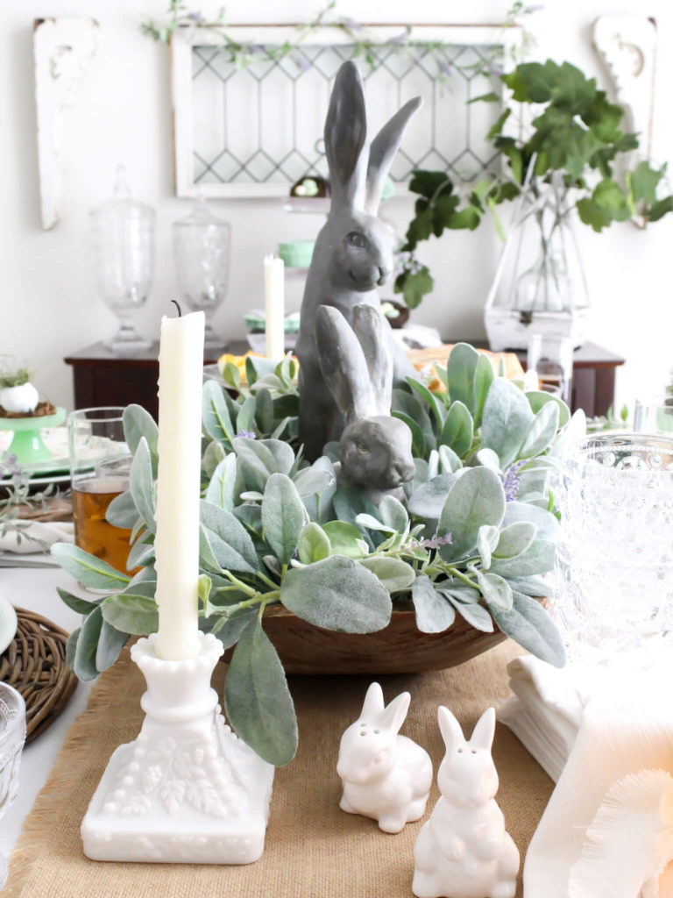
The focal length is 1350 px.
Measure longest side of the white bunny salt shaker at x=383, y=765. Give it in cm. Answer in JSON.
Answer:
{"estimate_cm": 8.4}
Can you tell how far the milk glass candlestick holder at x=180, y=775 is from the camera (cm)? Answer in JSON.
Answer:
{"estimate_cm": 74.1}
Can u tell how long the clear glass vase at x=123, y=259 is
Give it in cm. Answer in JSON.
Answer:
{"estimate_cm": 38.6}
Work out whether the white bunny salt shaker at x=383, y=765 or the clear glass vase at x=123, y=259 is the more distant one. Answer in JSON.
Answer:
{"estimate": "clear glass vase"}
The white taper candle at x=179, y=487 width (cm)? Answer in JSON.
Answer:
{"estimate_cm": 2.2}
How wide do my fingers need to spread to hold the white bunny salt shaker at x=383, y=765 (cm)? Answer in JSON.
Answer:
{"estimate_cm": 5.2}
